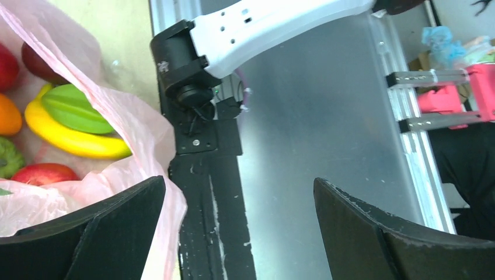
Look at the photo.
**Question:** Would you agree or disagree with calling it a mistake to say the orange fruit at [11, 119] is right of the gripper from the camera's view? Format: JSON
**Answer:** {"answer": "agree"}

**Question:** To centre the red fruit at [40, 174] in the next shot, should the wrist yaw left or right? Format: JSON
**Answer:** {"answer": "left"}

**Question:** To retreat from the red fruit at [40, 174], should a gripper at the image's centre head left or right in the picture? Format: JSON
**Answer:** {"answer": "right"}

**Question:** Of two statements, 'the orange fruit at [11, 119] is left of the centre' and 'the orange fruit at [11, 119] is right of the centre', which is true, the second or the first? Format: JSON
**Answer:** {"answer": "the first"}

